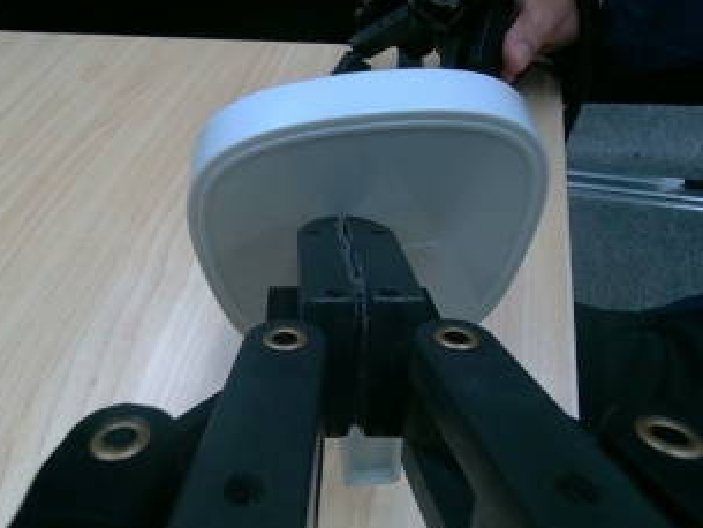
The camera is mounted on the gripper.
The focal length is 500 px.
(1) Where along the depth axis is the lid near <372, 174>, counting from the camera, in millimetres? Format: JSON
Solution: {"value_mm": 119}
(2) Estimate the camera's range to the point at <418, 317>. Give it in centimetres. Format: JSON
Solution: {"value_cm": 8.7}
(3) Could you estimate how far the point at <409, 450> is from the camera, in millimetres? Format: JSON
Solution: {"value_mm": 85}
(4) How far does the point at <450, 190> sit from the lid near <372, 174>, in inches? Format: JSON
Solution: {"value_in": 0.8}
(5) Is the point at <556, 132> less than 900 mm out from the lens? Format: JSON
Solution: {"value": true}
